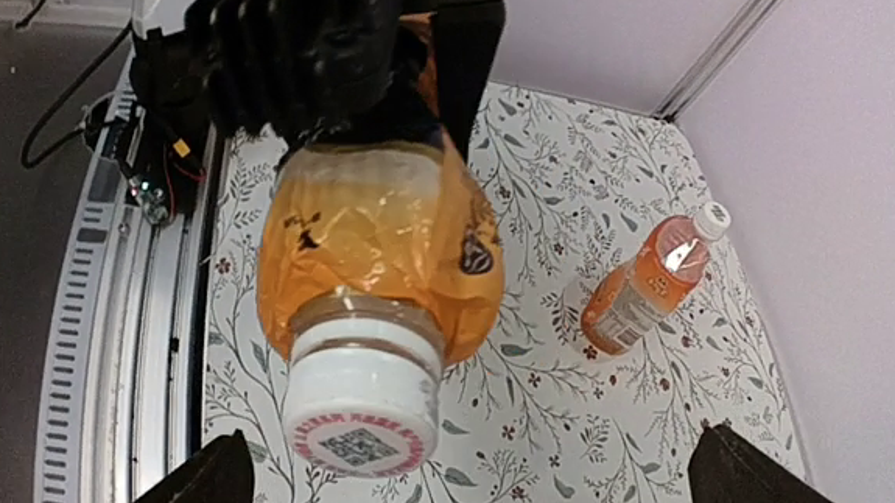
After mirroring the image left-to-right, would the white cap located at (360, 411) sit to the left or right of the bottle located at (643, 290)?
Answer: right
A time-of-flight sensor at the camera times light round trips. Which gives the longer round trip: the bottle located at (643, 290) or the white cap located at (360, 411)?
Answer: the bottle
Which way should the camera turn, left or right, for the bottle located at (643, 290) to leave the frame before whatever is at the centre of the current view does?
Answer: left
